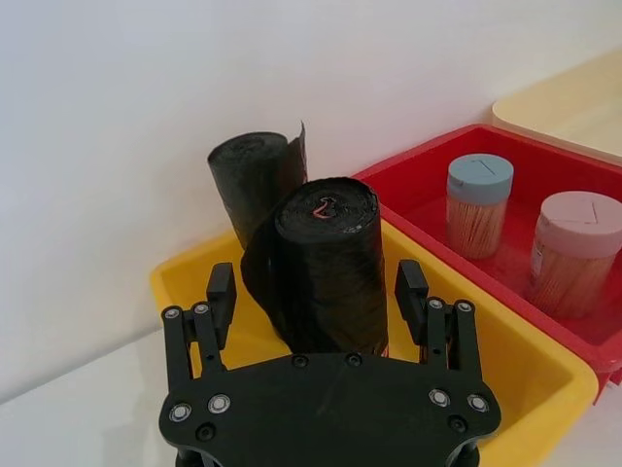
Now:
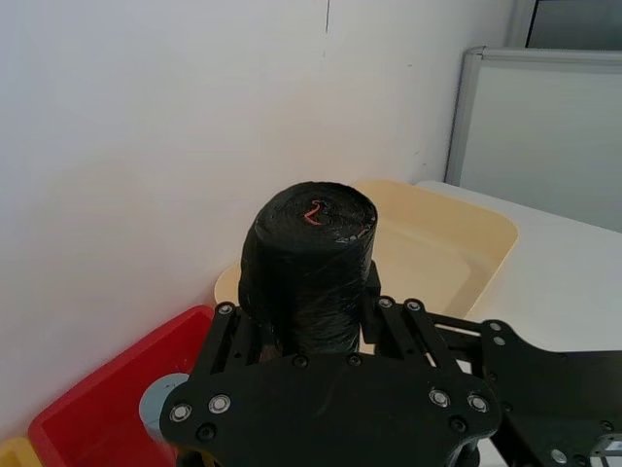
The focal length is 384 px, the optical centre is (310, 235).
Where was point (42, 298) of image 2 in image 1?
[365, 74]
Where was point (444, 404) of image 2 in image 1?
on the gripper
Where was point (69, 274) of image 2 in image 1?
[386, 58]
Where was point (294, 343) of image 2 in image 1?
moved
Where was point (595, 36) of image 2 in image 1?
out of view
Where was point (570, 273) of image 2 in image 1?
out of view
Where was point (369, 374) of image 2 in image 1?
on the gripper
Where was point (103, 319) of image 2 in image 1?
[397, 116]
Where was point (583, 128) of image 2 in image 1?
out of view
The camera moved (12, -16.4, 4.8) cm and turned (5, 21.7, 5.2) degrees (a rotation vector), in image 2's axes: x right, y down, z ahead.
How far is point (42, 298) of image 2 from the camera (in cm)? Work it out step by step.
In image 1: (365, 74)
Lens distortion: small
Without the rotation = (365, 74) rotated by (-5, -21.7, -5.2) degrees = (205, 111)
Disparity in y = 111 − 298 = -187 px
Pixels from centre = 111 − 235 = -124 px
Depth = (focal length × move down − pixels from centre × move ahead) / disparity = (384 × (-16.4) − (-124) × 4.8) / (-187) = (-6297.6 − (-595.2)) / (-187) = -5702.4 / (-187) = 30.5 cm
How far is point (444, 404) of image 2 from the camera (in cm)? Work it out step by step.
In image 1: it moves with the camera, so can't triangulate
Estimated depth ≈ 10.1 cm
